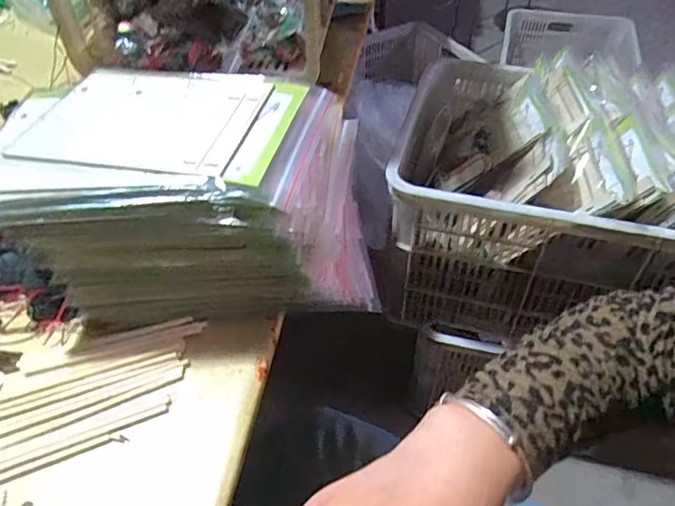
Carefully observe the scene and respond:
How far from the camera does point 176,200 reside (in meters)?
0.37

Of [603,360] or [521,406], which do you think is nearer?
[521,406]

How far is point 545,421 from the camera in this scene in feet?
0.99

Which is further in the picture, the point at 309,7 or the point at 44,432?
the point at 309,7

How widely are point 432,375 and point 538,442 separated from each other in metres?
0.73

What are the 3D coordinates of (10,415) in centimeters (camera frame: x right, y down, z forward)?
(-26.3, 13.1, 41.2)

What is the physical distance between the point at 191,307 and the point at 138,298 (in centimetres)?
4.5

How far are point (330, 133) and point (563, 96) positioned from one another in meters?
0.53

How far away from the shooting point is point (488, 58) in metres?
2.29

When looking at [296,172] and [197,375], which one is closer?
[296,172]

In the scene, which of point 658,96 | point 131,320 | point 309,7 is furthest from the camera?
point 658,96

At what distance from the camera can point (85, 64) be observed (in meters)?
0.75

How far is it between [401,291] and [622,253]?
0.35 m

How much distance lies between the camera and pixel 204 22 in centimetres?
75.1

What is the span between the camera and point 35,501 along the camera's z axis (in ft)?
1.21

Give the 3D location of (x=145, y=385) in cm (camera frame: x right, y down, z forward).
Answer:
(-15.8, 10.9, 42.5)

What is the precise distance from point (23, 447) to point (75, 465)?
4.8 centimetres

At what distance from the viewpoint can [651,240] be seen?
2.230ft

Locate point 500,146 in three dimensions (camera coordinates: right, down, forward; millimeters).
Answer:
(255, -166, 817)

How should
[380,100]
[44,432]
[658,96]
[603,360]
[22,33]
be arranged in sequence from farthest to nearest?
[380,100] > [22,33] > [658,96] > [44,432] > [603,360]

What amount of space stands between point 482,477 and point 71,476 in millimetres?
297

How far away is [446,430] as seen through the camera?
0.29 meters

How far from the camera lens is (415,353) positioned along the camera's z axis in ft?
3.29
